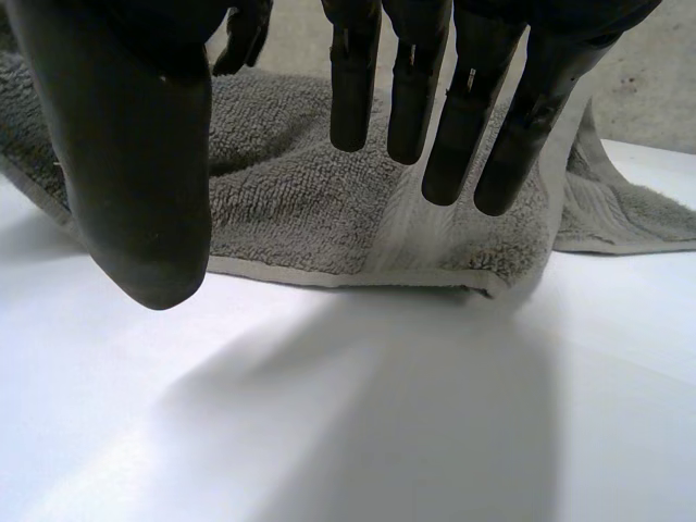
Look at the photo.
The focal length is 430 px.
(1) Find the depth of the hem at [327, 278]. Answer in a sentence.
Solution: It's 29.4 cm away.
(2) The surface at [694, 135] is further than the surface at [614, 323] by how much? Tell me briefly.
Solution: 26.8 cm farther.
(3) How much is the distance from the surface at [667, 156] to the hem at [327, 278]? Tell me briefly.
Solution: Estimated: 51.0 cm.
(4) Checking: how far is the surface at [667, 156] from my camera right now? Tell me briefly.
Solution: About 54.0 cm from the camera.
